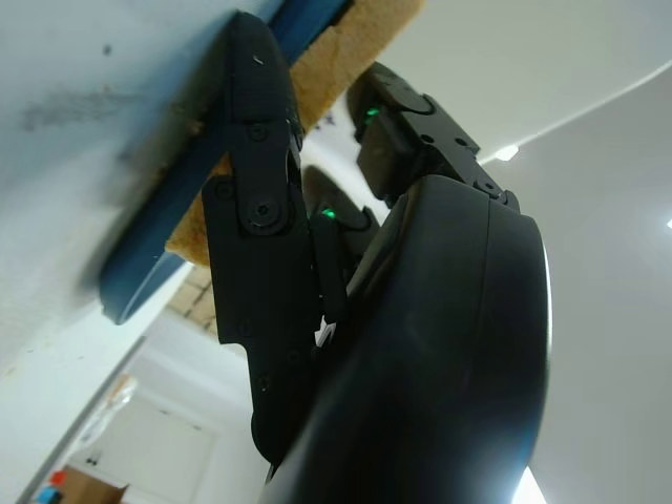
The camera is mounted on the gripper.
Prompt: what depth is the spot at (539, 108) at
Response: 0.221 m

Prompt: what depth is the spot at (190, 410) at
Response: 3.982 m

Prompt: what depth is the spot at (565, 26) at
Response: 0.174 m

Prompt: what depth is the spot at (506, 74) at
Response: 0.211 m

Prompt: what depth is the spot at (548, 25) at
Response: 0.177 m

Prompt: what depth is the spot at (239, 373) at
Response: 4.040 m

